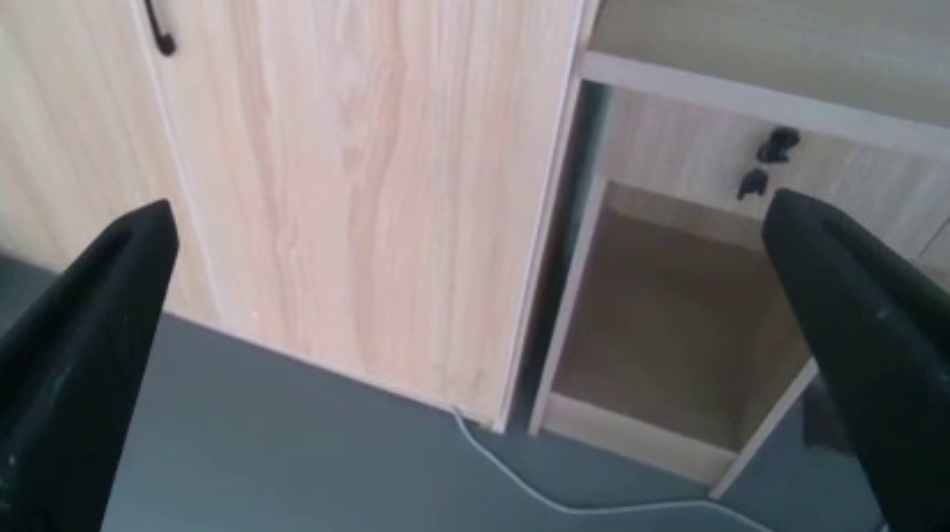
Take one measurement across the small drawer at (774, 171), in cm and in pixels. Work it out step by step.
Physical span ≈ 26.8 cm
Edge pixels: (605, 131), (948, 213)
Span in pixels = √((948 - 605)² + (213 - 131)²) = 353 px
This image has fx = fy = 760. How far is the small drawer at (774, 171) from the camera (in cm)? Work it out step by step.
Depth = focal length · physical span / span in pixels = 760 · 26.8 / 353 = 57.7 cm
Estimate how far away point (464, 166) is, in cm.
70.7
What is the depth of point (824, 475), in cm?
102.4
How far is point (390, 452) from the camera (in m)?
1.05
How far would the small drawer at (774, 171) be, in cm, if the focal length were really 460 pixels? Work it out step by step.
Depth = focal length · physical span / span in pixels = 460 · 26.8 / 353 = 34.9 cm
